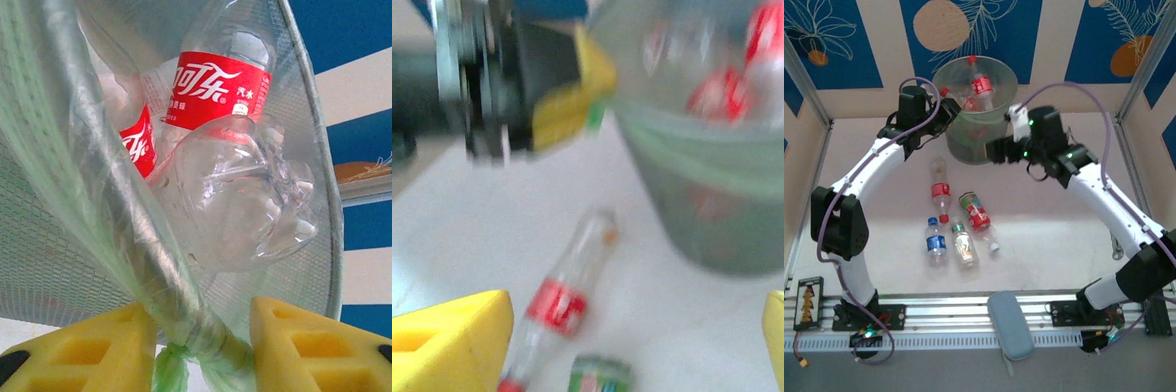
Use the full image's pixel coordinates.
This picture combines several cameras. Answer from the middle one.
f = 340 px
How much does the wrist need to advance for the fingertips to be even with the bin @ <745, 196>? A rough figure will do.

Roughly 0.13 m.

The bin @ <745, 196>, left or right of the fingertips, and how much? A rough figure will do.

0.07 m to the right.

